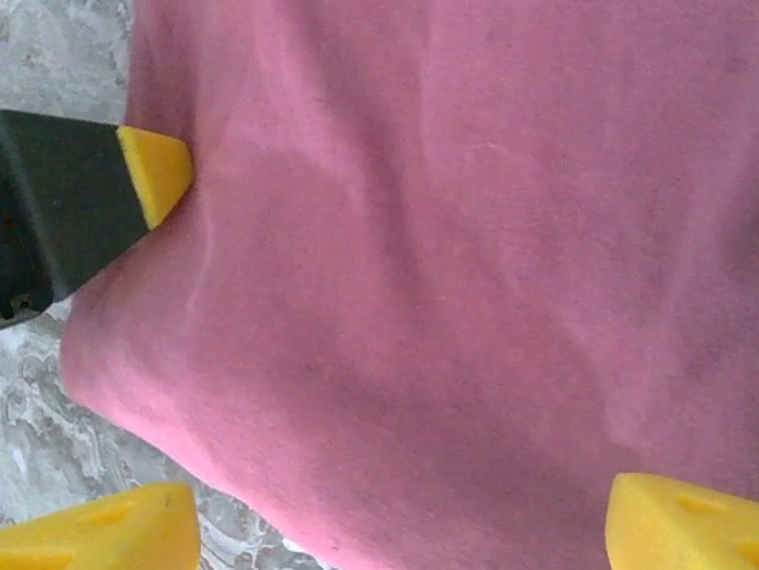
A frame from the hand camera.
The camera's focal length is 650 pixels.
depth reading for the maroon cloth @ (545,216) - 14.9 centimeters.
the maroon cloth sideways correction - 3.4 centimeters right.
